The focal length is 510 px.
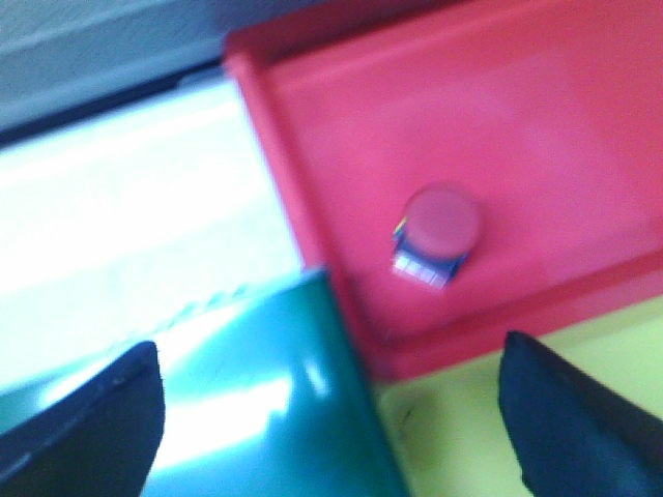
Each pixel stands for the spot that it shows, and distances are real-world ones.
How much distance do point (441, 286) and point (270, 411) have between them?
0.431 ft

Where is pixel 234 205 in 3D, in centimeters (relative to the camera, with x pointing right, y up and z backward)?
(-6.1, 2.0, -33.4)

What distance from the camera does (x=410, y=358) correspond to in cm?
27.2

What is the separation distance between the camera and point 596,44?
13.49 inches

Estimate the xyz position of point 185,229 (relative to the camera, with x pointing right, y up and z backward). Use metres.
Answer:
(-0.092, 0.005, -0.332)

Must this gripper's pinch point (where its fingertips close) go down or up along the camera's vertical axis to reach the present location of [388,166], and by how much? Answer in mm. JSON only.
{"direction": "up", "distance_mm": 78}

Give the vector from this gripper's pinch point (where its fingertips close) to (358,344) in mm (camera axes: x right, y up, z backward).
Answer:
(14, -26, -156)

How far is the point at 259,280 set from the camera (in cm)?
31.9

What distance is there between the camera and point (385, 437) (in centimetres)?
23.1

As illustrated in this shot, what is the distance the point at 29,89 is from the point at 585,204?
0.336 m

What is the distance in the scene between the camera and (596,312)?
0.889ft

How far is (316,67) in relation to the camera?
0.355 metres

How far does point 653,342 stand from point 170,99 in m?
0.340

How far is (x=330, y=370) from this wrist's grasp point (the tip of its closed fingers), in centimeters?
12.4

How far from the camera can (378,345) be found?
28.5 cm

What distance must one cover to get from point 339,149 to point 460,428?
0.186 m

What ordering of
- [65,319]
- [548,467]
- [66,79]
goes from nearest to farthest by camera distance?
[548,467] → [66,79] → [65,319]

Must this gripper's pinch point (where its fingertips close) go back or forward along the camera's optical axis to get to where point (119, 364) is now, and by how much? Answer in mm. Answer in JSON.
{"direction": "back", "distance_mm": 17}

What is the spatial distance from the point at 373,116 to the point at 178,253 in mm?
157

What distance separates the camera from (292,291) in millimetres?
246

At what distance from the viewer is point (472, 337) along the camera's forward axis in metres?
0.273

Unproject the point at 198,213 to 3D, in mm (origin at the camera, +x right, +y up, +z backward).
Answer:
(-85, 15, -335)

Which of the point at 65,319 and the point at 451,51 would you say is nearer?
the point at 65,319

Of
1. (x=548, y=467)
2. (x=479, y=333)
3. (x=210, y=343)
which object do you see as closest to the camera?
(x=548, y=467)

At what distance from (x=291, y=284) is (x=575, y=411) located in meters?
0.173

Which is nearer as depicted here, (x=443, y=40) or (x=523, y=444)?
(x=523, y=444)

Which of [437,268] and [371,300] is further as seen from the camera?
[371,300]
